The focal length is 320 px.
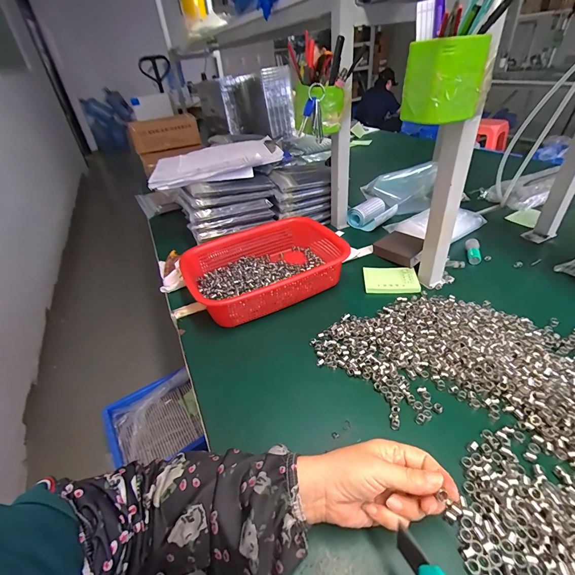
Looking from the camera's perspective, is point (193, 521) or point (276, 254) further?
point (276, 254)

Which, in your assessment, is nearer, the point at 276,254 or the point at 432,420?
the point at 432,420

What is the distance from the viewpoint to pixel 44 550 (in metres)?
0.211

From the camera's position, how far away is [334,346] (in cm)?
47.5

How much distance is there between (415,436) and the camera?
1.183 feet

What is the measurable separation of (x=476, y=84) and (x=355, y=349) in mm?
364

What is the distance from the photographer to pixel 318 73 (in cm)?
58.5

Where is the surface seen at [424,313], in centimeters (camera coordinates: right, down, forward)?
(21.8, 4.1, 50.0)

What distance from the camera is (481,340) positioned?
439mm

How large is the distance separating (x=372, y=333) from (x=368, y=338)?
12 millimetres

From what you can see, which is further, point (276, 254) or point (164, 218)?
point (164, 218)

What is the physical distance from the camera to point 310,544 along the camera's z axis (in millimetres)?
289

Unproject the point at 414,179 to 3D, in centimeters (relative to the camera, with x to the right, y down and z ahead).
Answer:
(33.8, -29.0, 84.3)

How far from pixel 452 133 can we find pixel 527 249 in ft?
1.280

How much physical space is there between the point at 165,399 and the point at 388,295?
0.907 metres

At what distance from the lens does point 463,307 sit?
50.4 centimetres

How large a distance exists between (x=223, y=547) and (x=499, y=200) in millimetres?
946

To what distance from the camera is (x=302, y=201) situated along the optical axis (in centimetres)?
76.8

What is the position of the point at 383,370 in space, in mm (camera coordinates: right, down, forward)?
(131, 114, 430)

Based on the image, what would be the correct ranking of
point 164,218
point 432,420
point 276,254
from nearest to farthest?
point 432,420, point 276,254, point 164,218

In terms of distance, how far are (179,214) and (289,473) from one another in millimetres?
995

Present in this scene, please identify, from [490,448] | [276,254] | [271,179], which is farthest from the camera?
[271,179]

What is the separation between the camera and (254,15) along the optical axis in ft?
3.522
